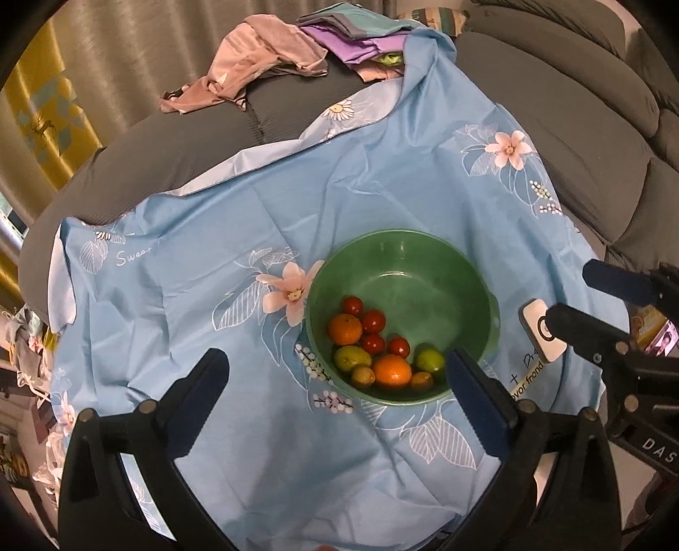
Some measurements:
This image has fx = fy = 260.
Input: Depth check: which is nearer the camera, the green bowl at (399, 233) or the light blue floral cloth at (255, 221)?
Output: The green bowl.
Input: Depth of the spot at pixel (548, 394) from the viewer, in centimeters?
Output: 25.2 centimeters.
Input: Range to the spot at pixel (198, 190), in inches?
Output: 17.2 inches.
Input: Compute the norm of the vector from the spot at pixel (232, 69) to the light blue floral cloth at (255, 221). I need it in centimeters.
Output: 33.3 centimeters.
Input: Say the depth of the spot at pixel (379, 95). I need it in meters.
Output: 0.462 meters.
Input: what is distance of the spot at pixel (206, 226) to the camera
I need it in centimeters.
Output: 44.8 centimeters.
